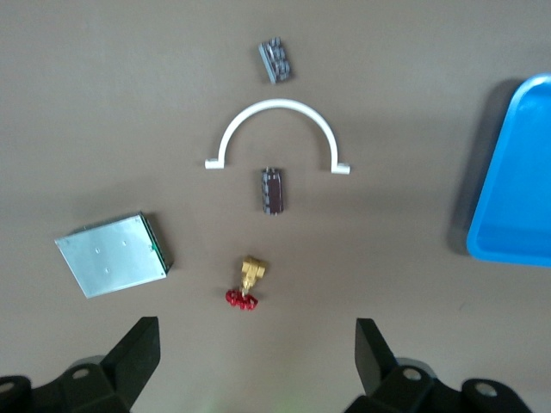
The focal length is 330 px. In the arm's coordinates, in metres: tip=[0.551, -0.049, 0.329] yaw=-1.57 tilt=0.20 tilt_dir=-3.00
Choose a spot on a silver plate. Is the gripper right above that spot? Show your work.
Silver plate: at (113, 253)
Where the gripper would land: (264, 192)
Offset right in the image: about -0.217 m
Offset up in the image: about -0.082 m
Image right, in the arm's axes = (cos(yaw), sin(yaw)) = (cos(-1.57), sin(-1.57)) = (0.001, -1.000)
Image up, in the arm's axes = (-sin(yaw), cos(yaw)) = (1.000, 0.001)
Move = offset right * image right + offset up * image up = -0.217 * (0.001, -1.000) + (-0.082) * (1.000, 0.001) = (-0.082, 0.217) m
Target = tip + move = (0.551, -0.049) + (-0.082, 0.217) = (0.469, 0.168) m
Distance to move = sqrt((-0.082)^2 + 0.217^2) = 0.232 m
Lined up (within 0.02 m)? 0.232 >= 0.02, so no
